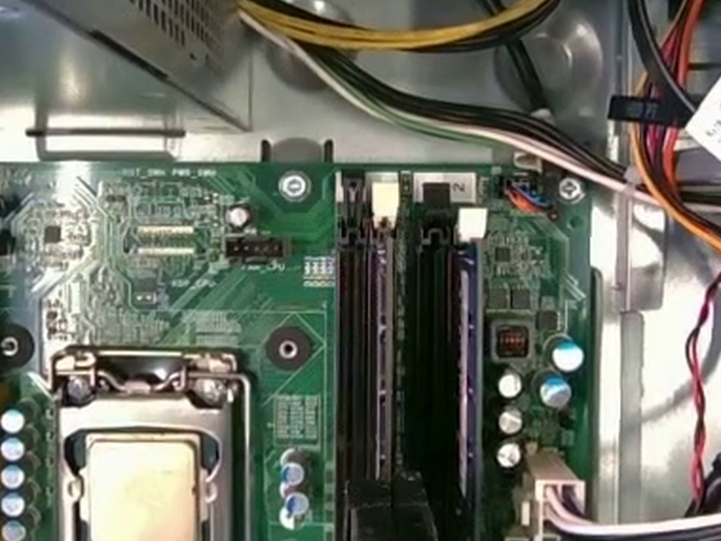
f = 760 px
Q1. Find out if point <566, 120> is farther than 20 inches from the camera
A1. No

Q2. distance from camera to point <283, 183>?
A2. The distance from the camera to point <283, 183> is 7.8 inches.

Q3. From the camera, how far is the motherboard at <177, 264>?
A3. The estimated depth of the motherboard at <177, 264> from the camera is 7.9 inches.

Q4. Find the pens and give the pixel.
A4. I can't see the pens here.

